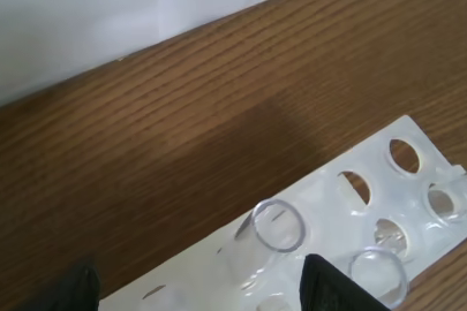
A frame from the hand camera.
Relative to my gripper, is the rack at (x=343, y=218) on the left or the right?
Right.
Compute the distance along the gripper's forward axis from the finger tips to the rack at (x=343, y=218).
2.0 inches.
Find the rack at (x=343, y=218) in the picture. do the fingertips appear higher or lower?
Lower.
